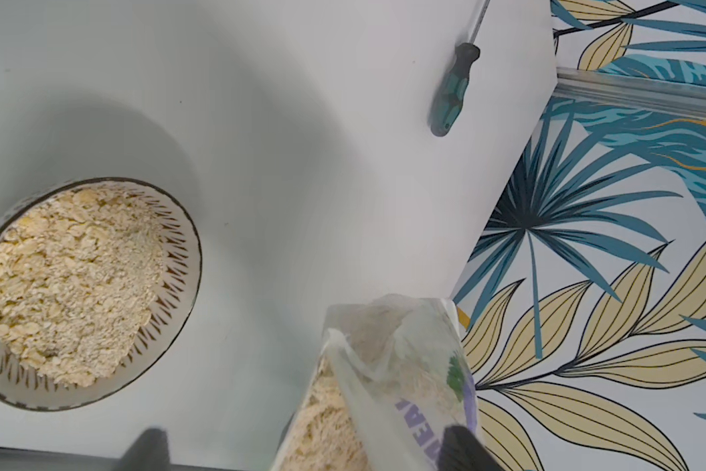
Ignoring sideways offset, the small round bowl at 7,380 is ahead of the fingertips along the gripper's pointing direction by 0.086 metres.
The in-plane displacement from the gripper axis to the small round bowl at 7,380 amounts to 0.136 metres left and 0.079 metres down.
